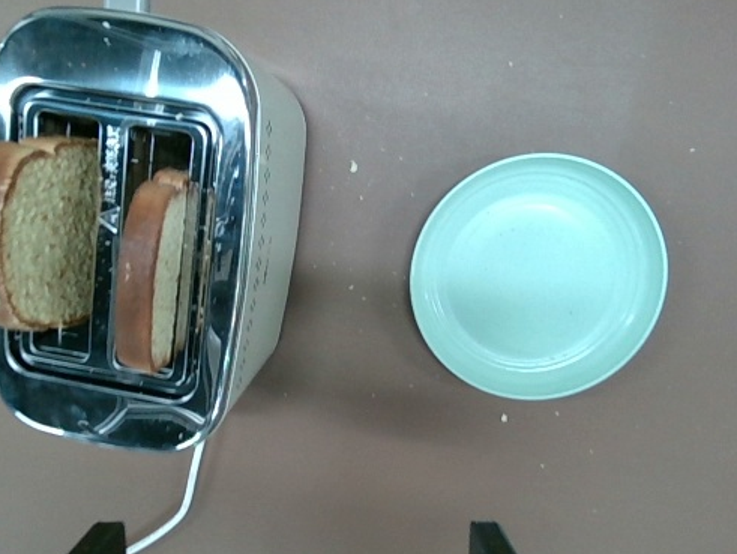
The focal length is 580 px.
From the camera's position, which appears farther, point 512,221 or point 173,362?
point 512,221

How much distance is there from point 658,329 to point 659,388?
0.172 feet

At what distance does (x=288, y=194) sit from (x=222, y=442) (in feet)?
0.838

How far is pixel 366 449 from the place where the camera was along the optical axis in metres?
0.528

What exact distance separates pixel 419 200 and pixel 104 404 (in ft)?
0.941

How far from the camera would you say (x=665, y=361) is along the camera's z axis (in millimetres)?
503

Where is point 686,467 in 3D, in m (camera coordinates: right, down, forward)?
(0.282, 0.169, 0.518)

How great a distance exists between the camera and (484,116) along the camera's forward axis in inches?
18.68

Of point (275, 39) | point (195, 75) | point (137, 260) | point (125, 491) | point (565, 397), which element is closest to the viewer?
point (137, 260)

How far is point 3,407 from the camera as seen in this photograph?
538 millimetres

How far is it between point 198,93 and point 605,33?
12.73 inches

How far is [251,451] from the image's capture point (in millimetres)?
534

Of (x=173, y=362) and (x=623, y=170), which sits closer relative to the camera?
(x=173, y=362)

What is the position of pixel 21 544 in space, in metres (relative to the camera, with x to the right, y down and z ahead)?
(-0.360, 0.277, 0.564)

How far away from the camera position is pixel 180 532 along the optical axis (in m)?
0.553

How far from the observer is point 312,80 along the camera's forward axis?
475 millimetres

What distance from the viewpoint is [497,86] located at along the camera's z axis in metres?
0.470

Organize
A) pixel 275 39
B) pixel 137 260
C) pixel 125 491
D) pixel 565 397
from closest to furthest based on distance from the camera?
1. pixel 137 260
2. pixel 275 39
3. pixel 565 397
4. pixel 125 491

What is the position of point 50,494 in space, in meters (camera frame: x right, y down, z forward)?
(-0.320, 0.219, 0.552)

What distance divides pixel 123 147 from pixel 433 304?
0.897ft

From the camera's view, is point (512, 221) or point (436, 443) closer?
point (512, 221)

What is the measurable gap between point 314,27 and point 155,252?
272 millimetres

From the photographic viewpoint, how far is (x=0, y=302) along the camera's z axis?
0.934 ft
